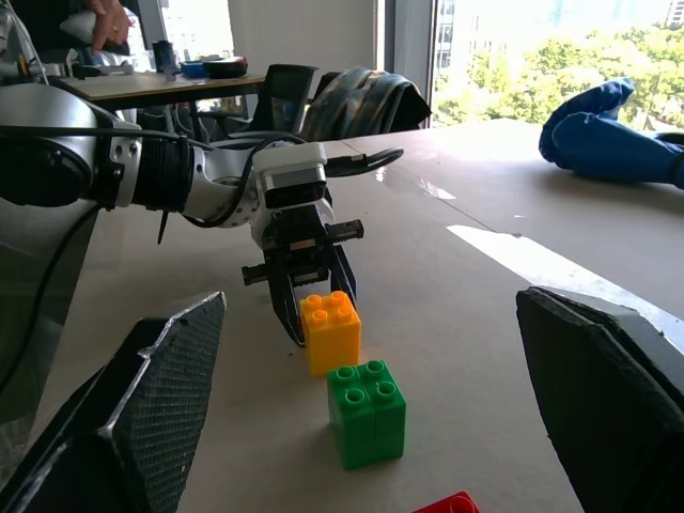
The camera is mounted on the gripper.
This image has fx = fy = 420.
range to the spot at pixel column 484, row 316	314 mm
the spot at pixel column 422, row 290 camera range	349 mm
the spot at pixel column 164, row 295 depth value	344 mm
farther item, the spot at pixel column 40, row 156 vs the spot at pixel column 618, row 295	The spot at pixel column 618, row 295
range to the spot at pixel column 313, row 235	309 mm
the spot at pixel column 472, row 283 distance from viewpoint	355 mm
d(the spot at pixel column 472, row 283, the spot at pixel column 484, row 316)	46 mm
